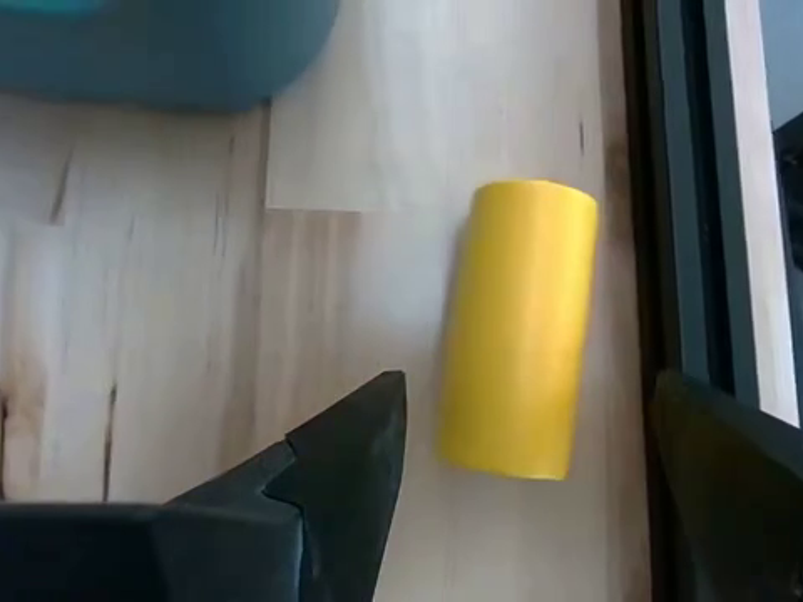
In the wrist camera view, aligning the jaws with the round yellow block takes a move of 0.000 metres left and 0.018 metres up.
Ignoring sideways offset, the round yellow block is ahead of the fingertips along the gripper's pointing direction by 0.016 metres.
